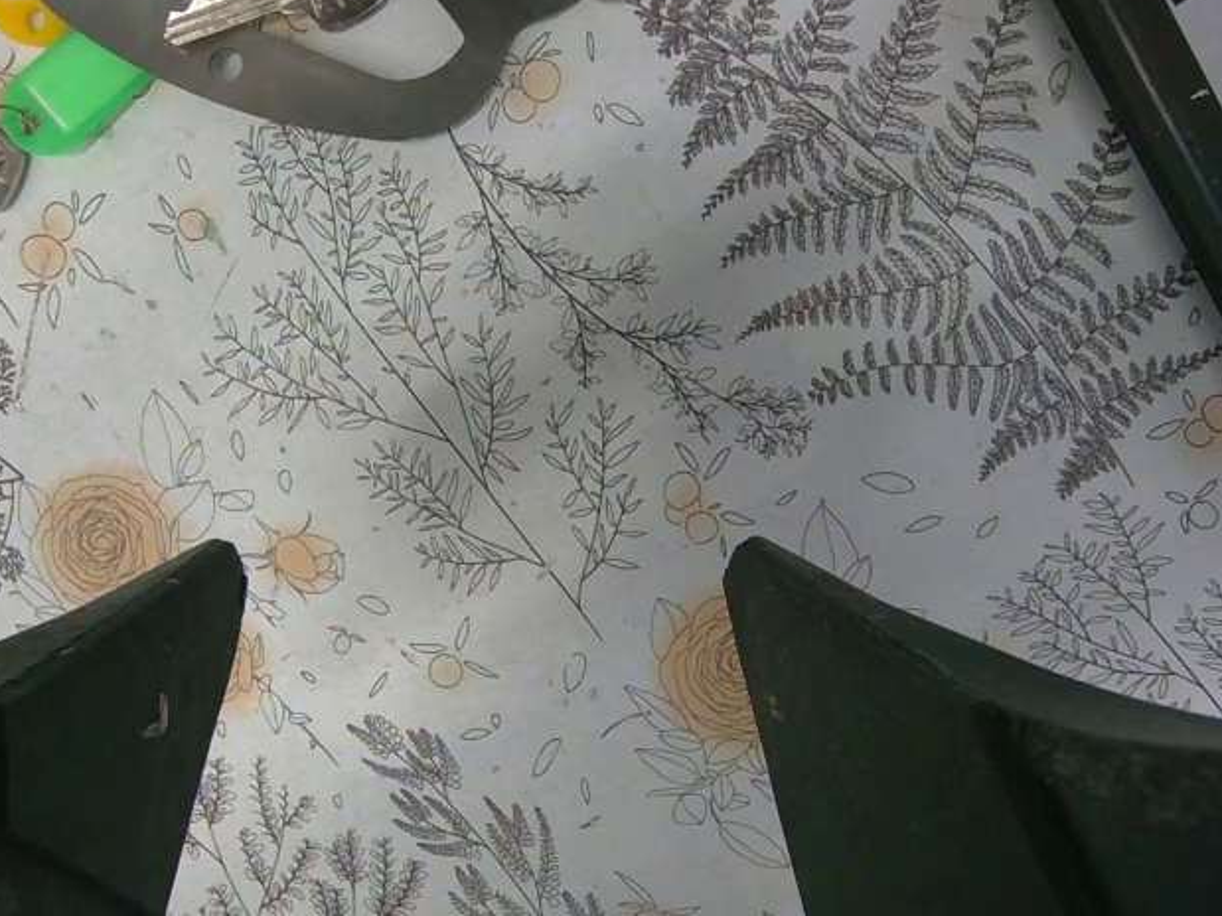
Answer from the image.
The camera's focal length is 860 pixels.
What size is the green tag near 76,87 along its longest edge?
3.4 centimeters
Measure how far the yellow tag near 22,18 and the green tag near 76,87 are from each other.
2.4 centimeters
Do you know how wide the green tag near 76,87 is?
2.4 centimeters
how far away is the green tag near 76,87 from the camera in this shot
21.1 centimeters
